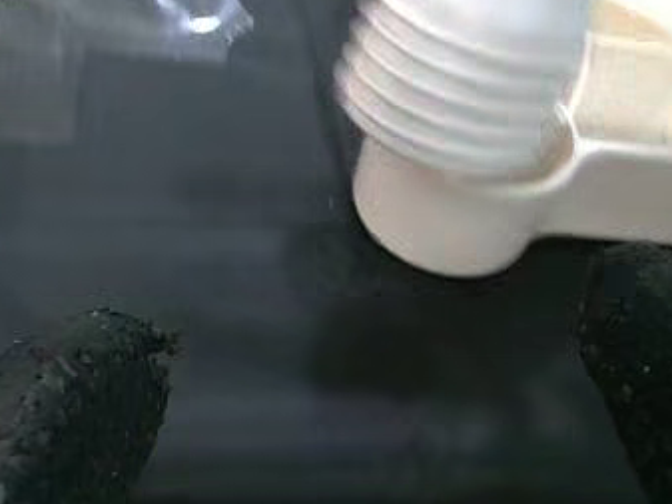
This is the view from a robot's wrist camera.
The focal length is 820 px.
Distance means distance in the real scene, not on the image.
**Question:** Kindly provide the distance between the spot at pixel [314, 415] and the spot at pixel [409, 481]. No need to be exact.
**Answer:** 3 cm

**Question:** How far off is the spot at pixel [314, 415] from whoever took this picture?
1) 19 cm
2) 10 cm
**Answer:** 1) 19 cm

**Question:** Would you say the spot at pixel [96, 226] lies more than 30 cm from where the camera is?
1) No
2) Yes
**Answer:** 1) No

**Question:** In this photo, does the spot at pixel [90, 94] lie less than 10 cm from the point the shot was taken from?
1) No
2) Yes
**Answer:** 1) No

**Question:** how far is it the spot at pixel [294, 303] to the spot at pixel [647, 423]
1) 13 cm
2) 6 cm
3) 3 cm
4) 2 cm
**Answer:** 1) 13 cm

